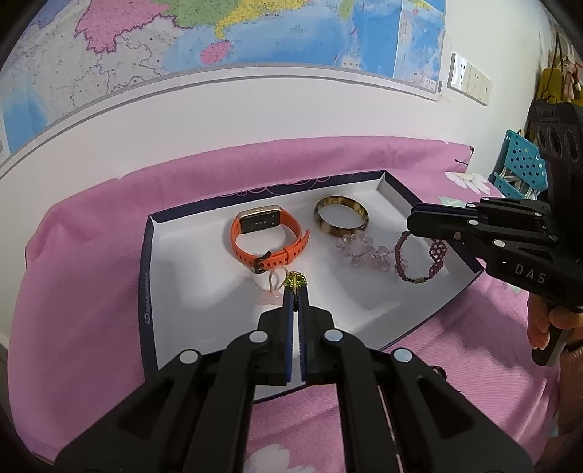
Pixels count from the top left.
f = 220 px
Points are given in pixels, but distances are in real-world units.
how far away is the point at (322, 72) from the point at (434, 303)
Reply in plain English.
Best guess: 31.3 centimeters.
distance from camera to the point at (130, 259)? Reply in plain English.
It's 19.1 centimeters away.
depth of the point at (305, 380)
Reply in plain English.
About 6.8 centimeters.
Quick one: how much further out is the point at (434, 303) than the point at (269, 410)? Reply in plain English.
Close to 6.1 centimeters.
